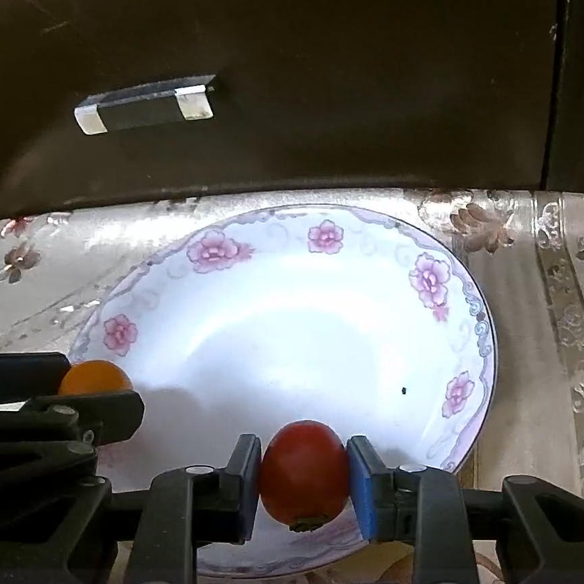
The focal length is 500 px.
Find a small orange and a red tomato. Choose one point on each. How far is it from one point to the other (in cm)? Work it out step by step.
Small orange: pixel (97, 375), depth ≈ 17.3 cm
Red tomato: pixel (304, 464), depth ≈ 12.7 cm
Offset in the image plane ≈ 7.8 cm
Depth offset = 17.3 − 12.7 = 4.6 cm
Straight-line distance = √(offset in the image plane² + depth offset²) = √(7.8² + 4.6²) = 9.1 cm
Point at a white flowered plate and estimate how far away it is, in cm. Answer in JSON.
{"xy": [338, 317], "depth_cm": 22.4}
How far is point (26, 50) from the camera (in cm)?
24.0
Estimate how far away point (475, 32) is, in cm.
19.9
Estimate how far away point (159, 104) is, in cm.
24.2
